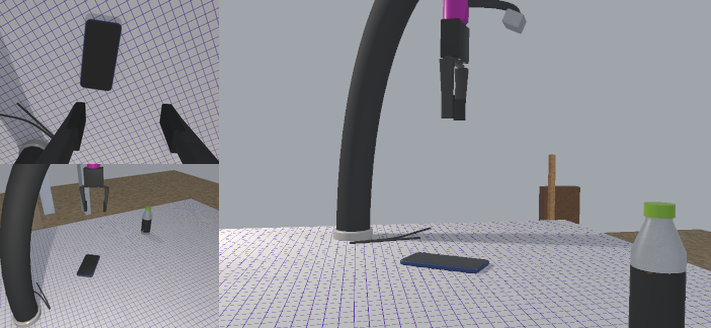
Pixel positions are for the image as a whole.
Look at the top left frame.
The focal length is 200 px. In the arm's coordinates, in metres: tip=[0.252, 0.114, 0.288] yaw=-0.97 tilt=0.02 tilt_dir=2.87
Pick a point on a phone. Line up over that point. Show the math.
Phone: pixel (99, 54)
Going straight down, the gripper lands at: (119, 45)
Gap right in the picture ~ -0.041 m
Gap up in the picture ~ -0.017 m
Picture right, in the arm's axes = (cos(yaw), sin(yaw)) = (cos(-0.97), sin(-0.97)) = (0.565, -0.825)
Picture up, in the arm's axes = (-sin(yaw), cos(yaw)) = (0.825, 0.565)
Move = gap right * picture right + gap up * picture up = -0.041 * (0.565, -0.825) + (-0.017) * (0.825, 0.565) = (-0.037, 0.024) m
New position = tip + move = (0.252, 0.114) + (-0.037, 0.024) = (0.215, 0.138) m
Length of the move = sqrt((-0.037)**2 + 0.024**2) = 0.044 m
Lined up already (within 0.02 m)? 0.044 >= 0.02, so no
